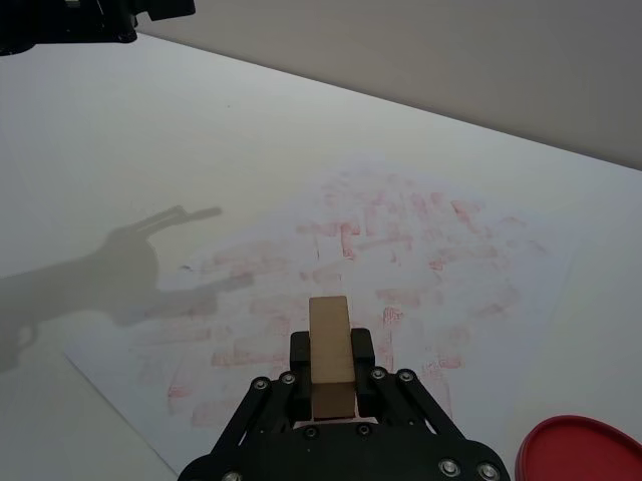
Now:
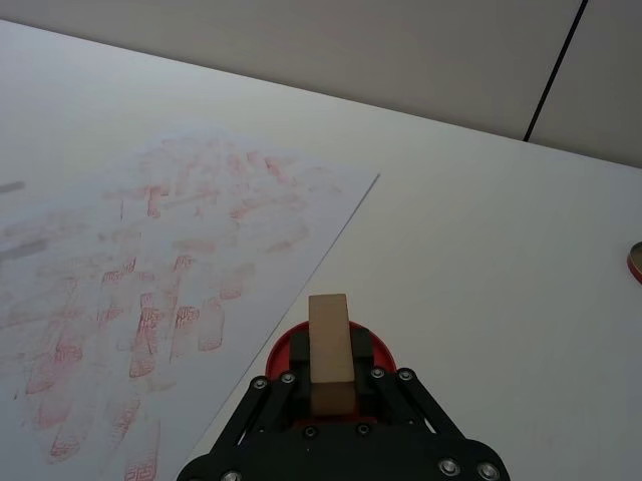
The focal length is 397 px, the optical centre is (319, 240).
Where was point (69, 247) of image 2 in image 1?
[275, 283]
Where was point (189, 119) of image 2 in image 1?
[362, 151]
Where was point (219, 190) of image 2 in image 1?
[410, 235]
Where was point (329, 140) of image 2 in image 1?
[515, 186]
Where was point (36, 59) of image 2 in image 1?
[210, 81]
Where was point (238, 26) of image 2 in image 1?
[410, 57]
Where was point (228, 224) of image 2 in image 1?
[429, 276]
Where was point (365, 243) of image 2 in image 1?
[589, 317]
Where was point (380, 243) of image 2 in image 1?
[607, 320]
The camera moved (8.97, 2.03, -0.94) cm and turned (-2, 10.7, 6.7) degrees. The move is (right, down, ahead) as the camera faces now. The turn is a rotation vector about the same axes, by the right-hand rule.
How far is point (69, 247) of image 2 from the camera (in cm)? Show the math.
In image 1: (275, 283)
Lens distortion: small
Without the rotation = (275, 283) rotated by (2, -10.7, -6.7) degrees = (203, 280)
Disparity in x = 203 - 69 = 134 px
Pixels from centre = 203 - 319 = -116 px
Depth = (focal length * move right - pixels from centre * move ahead) / disparity = (397 * 8.97 - (-116) * (-0.94)) / 134 = (3561.09 - 109.04) / 134 = 3452.05 / 134 = 25.8 cm
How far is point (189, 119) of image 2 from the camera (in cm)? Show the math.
In image 1: (362, 151)
Lens distortion: small
Without the rotation = (362, 151) rotated by (2, -10.7, -6.7) degrees = (276, 136)
Disparity in x = 276 - 189 = 87 px
Pixels from centre = 276 - 319 = -43 px
Depth = (focal length * move right - pixels from centre * move ahead) / disparity = (397 * 8.97 - (-43) * (-0.94)) / 87 = (3561.09 - 40.42) / 87 = 3520.67 / 87 = 40.5 cm
